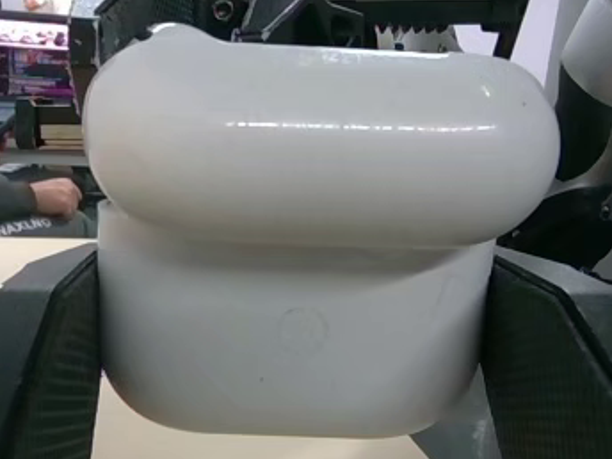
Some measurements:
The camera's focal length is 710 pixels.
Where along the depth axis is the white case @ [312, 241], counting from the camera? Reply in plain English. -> Estimated at 3.2in.
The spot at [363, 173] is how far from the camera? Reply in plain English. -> I'd say 3.0in.
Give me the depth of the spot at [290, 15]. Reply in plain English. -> The spot at [290, 15] sits about 5.7in away.
